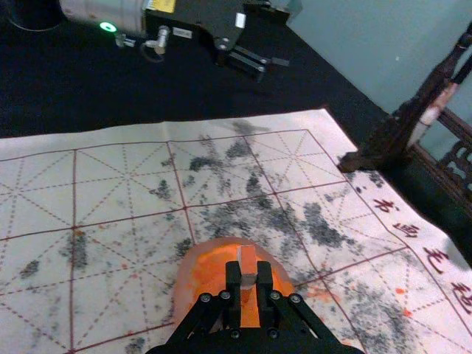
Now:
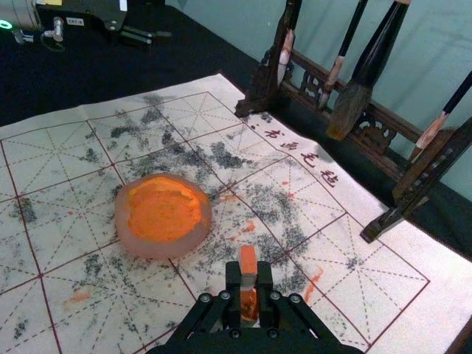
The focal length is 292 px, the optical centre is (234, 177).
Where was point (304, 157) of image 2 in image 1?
[429, 254]
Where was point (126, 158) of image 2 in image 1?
[201, 202]
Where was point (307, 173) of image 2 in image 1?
[432, 282]
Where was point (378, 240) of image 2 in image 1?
out of view
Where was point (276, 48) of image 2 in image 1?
[418, 100]
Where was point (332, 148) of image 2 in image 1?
[467, 246]
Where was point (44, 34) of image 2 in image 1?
[146, 43]
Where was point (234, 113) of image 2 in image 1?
[337, 166]
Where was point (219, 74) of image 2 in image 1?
[323, 109]
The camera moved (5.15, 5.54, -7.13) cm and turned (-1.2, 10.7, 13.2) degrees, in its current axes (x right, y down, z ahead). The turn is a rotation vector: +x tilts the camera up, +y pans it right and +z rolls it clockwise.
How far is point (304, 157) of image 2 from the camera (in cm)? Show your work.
In image 1: (429, 254)
Lens distortion: small
With the camera's turn undone = (429, 254) rotated by (1.2, -10.7, -13.2) degrees = (368, 204)
Shift in x = 368 - 304 = 64 px
Pixels from centre = 368 - 234 = 134 px
Depth = (focal length · move right - pixels from centre · move ahead) / shift = (292 · 5.15 - 134 · (-7.13)) / 64 = (1503.8 - (-955.42)) / 64 = 2459.22 / 64 = 38.4 cm
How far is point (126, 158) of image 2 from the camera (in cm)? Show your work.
In image 1: (201, 202)
Lens distortion: small
With the camera's turn undone = (201, 202) rotated by (1.2, -10.7, -13.2) degrees = (151, 210)
Shift in y = 210 - 158 = 52 px
Pixels from centre = 210 - 177 = 33 px
Depth = (focal length · move down - pixels from centre · move ahead) / shift = (292 · 5.54 - 33 · (-7.13)) / 52 = (1617.68 - (-235.29)) / 52 = 1852.97 / 52 = 35.6 cm
